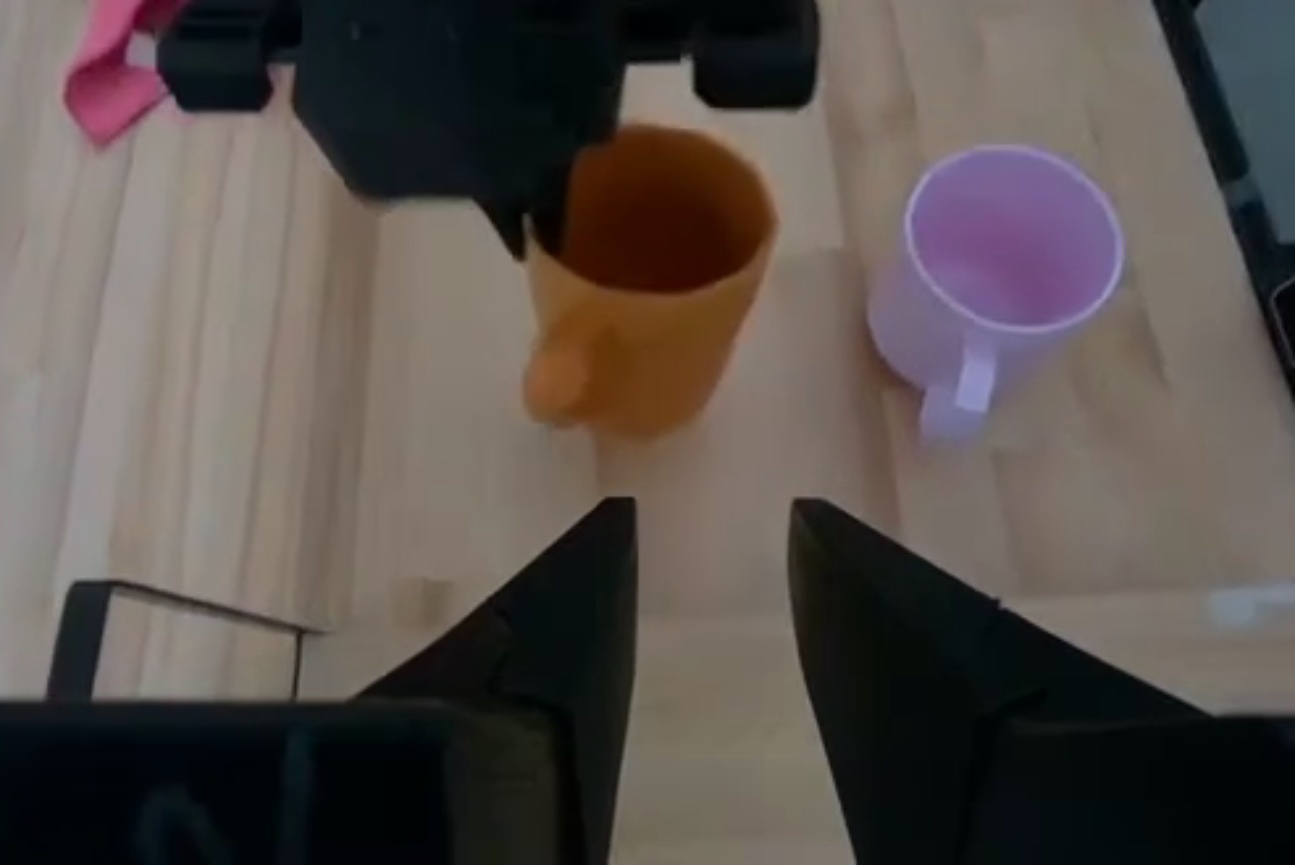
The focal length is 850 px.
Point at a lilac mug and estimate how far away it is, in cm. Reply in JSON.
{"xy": [1002, 274], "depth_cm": 41.1}
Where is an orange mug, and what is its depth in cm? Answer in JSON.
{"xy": [652, 169], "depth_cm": 30.9}
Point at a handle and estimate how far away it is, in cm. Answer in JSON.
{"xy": [957, 403], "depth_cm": 32.9}
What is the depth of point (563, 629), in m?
0.070
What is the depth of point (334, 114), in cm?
18.5
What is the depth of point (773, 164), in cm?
46.0
